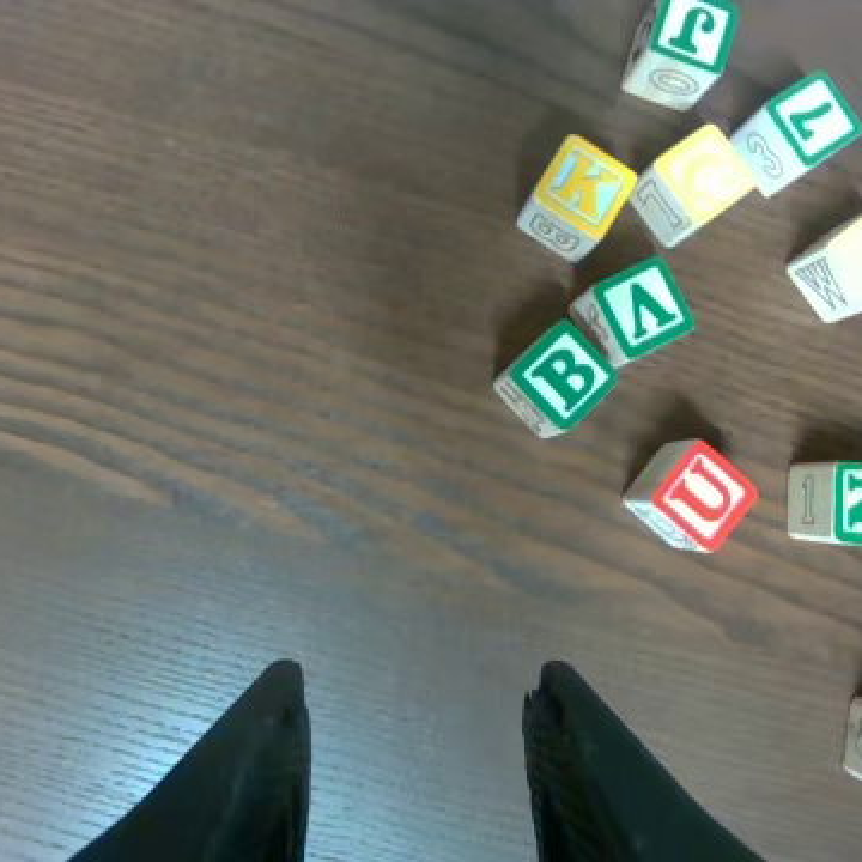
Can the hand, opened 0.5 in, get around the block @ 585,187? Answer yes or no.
No
